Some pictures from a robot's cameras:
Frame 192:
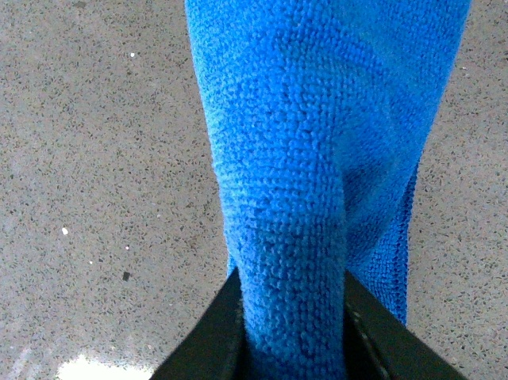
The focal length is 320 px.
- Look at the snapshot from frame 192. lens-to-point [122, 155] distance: 27.7 centimeters
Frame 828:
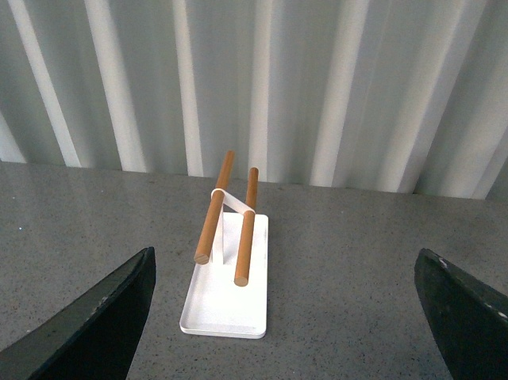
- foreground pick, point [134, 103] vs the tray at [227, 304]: The tray at [227, 304]
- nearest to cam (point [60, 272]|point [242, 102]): Point [60, 272]
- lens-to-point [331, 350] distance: 37.5 centimeters
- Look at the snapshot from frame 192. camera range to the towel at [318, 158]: 6.6 centimeters
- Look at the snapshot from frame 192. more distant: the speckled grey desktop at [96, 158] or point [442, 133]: The speckled grey desktop at [96, 158]
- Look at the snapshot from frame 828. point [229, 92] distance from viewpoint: 63.5 centimeters
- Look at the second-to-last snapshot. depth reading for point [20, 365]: 27.5 centimeters
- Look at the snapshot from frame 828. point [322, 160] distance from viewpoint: 67.8 centimeters
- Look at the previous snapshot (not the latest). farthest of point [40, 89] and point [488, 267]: Point [40, 89]
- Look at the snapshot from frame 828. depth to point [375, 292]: 45.6 centimeters
